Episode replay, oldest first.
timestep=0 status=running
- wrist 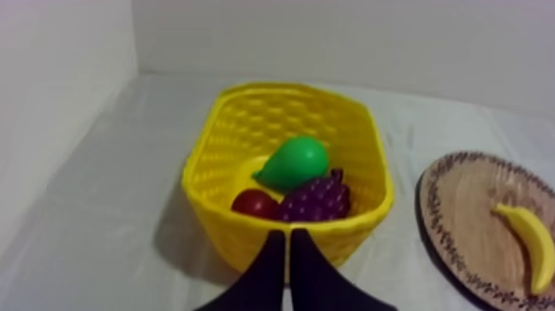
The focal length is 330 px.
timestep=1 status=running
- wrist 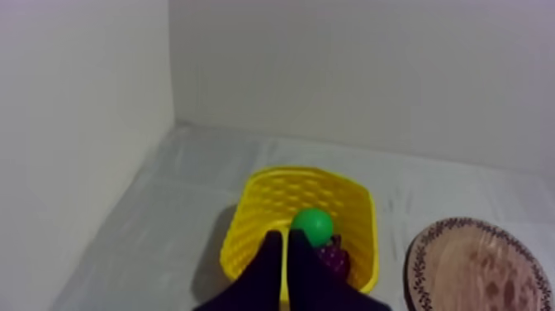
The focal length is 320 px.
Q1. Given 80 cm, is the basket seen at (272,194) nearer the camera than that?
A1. Yes.

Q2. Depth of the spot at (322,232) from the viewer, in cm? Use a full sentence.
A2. The range from the camera to the spot at (322,232) is 46.2 cm.

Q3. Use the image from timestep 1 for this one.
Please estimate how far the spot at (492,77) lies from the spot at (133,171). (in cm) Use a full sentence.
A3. The spot at (492,77) and the spot at (133,171) are 81.1 cm apart.

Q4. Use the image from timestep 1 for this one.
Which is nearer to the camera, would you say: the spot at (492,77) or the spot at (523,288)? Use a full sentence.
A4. Looking at the spot at (492,77) and the spot at (523,288), what sits nearer the lens is the spot at (523,288).

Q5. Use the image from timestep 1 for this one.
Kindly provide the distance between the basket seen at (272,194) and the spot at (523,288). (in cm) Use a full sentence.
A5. The real-world distance between the basket seen at (272,194) and the spot at (523,288) is approximately 48.6 cm.

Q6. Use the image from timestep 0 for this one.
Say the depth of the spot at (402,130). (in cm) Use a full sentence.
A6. The camera sees the spot at (402,130) at a depth of 54.6 cm.

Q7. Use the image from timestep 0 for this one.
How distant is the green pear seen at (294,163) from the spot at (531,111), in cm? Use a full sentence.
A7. The straight-line distance between the spot at (531,111) and the green pear seen at (294,163) is 67.9 cm.

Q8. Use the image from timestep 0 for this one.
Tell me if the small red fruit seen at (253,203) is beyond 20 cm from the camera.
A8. Yes.

